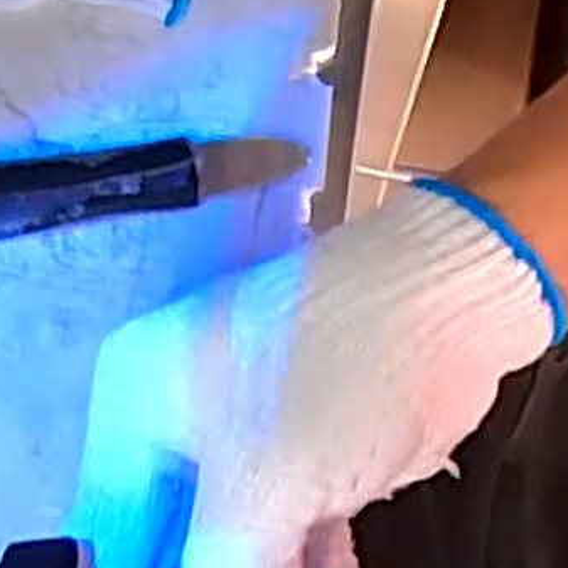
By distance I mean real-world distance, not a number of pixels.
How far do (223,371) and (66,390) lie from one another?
0.110 meters

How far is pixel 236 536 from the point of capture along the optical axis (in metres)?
0.287

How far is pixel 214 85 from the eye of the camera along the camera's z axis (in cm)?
42.8

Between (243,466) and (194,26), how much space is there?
0.203 metres

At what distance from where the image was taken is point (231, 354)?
0.296 m

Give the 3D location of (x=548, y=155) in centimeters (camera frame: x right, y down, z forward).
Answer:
(7.0, -3.4, 31.7)

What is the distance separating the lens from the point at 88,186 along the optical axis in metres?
0.397

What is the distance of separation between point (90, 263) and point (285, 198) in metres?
0.072

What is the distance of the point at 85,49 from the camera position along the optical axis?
429 mm

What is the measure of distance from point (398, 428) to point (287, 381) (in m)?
0.030

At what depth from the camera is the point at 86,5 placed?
0.429m

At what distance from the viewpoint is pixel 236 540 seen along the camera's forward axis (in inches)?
11.30

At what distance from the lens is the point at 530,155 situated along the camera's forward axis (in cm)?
31.7

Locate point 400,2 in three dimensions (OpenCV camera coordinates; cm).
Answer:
(6.6, -16.0, 67.1)

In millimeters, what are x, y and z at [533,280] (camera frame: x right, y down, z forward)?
(65, -1, 312)

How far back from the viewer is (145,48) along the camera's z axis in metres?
0.430
